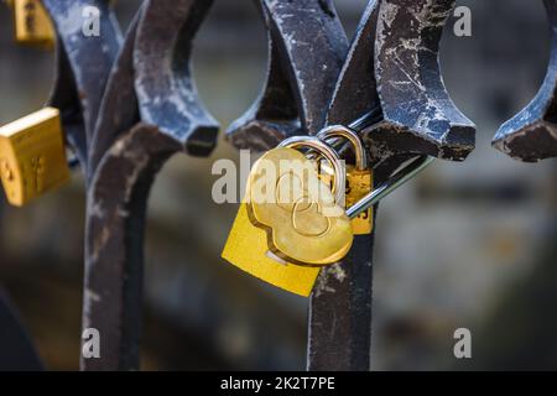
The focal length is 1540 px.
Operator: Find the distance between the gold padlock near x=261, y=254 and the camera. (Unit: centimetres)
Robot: Its depth is about 57.9 centimetres.
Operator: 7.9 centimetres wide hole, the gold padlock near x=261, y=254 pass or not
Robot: Yes
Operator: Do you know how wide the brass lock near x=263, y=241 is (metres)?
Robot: About 0.043 metres across.
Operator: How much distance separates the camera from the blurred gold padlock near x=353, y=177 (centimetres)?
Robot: Around 61.0 centimetres.
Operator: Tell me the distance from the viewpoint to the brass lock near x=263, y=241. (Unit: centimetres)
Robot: Approximately 57.6 centimetres.
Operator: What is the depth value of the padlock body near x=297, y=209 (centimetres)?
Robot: Somewhere near 56.1 centimetres.
